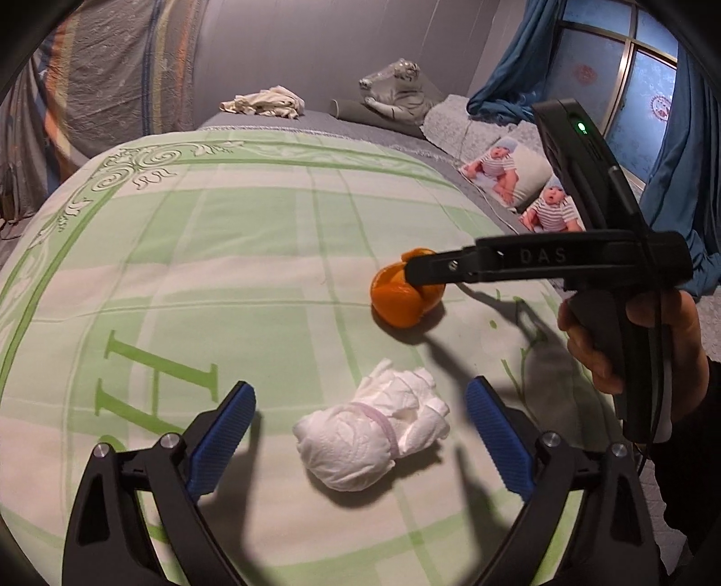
What's the front-to-back distance from the crumpled white tissue wad located at (372, 435) to the plush tiger located at (397, 90), relative to the camera, in inches? Number only. 58.7
What's the front-to-back distance from the green-and-white bedsheet located at (225, 253) to the spot at pixel (160, 128), relative to the camera, in inches? Number only. 33.9
What's the front-to-back distance from the spot at pixel (167, 490) to the spot at pixel (499, 515), relative to the camera, in inches? Number only. 2.2
